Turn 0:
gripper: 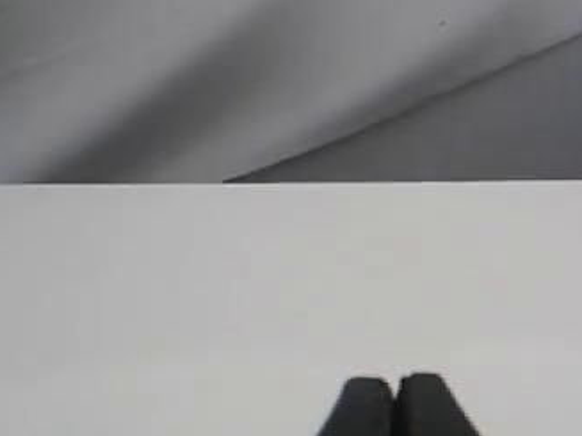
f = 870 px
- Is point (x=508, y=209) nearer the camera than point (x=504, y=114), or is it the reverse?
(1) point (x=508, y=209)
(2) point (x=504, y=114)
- 1
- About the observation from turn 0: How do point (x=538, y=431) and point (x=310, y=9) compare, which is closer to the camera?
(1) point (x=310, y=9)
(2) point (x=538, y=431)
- 2
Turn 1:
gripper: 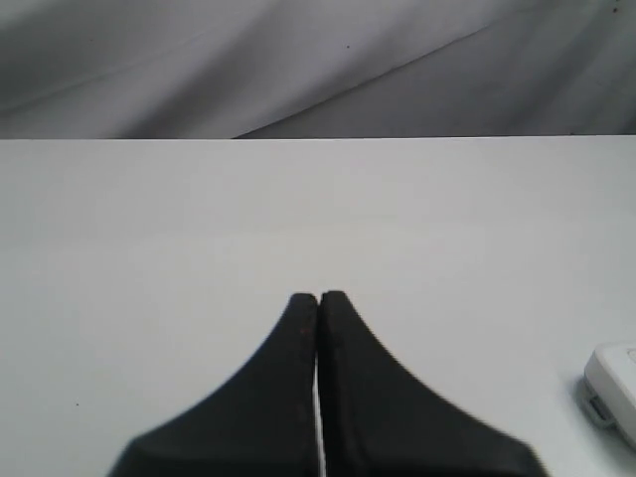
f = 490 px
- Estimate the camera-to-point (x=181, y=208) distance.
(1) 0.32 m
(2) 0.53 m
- 2
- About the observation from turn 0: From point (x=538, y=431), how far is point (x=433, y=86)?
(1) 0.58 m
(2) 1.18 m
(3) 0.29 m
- 1
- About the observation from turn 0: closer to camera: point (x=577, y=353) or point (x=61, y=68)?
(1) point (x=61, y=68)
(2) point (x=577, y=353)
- 2
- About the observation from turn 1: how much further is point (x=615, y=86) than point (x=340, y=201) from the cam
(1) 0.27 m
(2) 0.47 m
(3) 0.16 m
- 2
